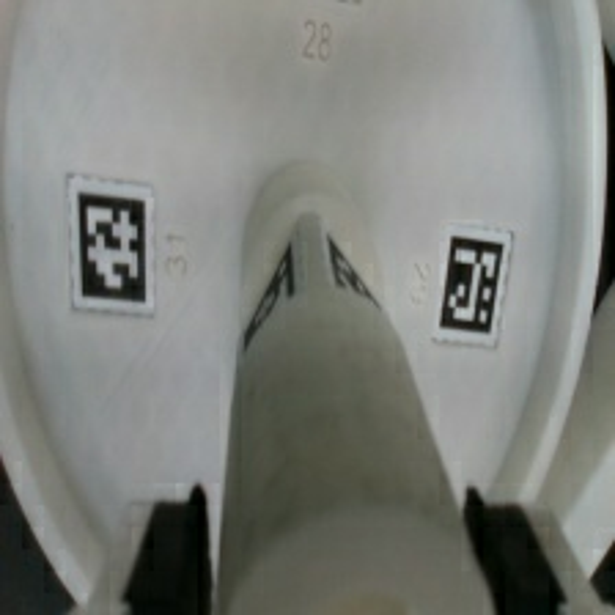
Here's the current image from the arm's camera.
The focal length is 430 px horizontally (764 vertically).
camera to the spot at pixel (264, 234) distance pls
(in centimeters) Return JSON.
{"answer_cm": 12.8}
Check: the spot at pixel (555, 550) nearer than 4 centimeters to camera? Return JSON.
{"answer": false}
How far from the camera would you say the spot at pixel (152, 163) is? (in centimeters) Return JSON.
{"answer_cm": 13.1}
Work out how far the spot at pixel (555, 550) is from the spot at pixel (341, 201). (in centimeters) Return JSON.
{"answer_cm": 8.0}
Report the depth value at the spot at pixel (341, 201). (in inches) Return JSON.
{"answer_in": 5.3}
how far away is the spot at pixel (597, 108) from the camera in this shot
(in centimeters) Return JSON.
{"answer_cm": 13.5}
